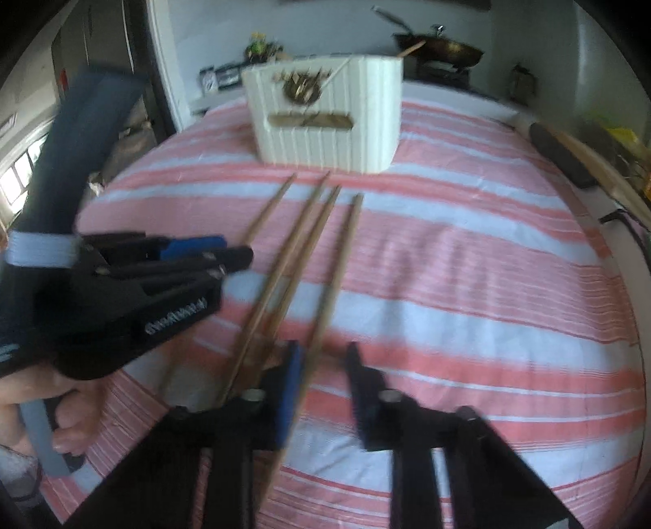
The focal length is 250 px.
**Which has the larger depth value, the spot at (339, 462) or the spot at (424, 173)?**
spot at (424, 173)

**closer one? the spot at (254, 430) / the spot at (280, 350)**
spot at (254, 430)

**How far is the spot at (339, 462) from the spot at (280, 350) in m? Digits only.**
0.068

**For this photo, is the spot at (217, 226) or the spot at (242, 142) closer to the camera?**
spot at (217, 226)

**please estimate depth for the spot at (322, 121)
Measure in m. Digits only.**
0.208

